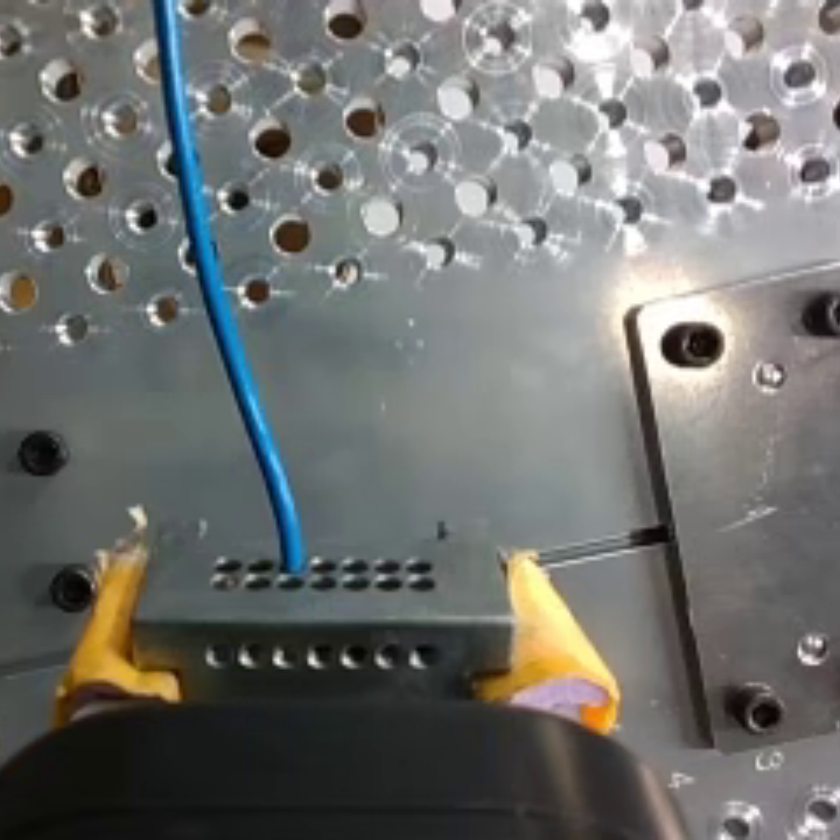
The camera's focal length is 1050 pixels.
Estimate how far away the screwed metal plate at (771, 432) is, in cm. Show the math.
True span: about 9.8 cm
Edge pixels: (749, 286), (823, 728)
Span in pixels = sqrt((823 - 749)^2 + (728 - 286)^2) = 448 px
Depth = focal length * true span / span in pixels = 1050 * 9.8 / 448 = 23.0 cm
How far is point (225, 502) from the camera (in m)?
0.230
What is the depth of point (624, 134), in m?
0.222
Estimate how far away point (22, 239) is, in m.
0.224
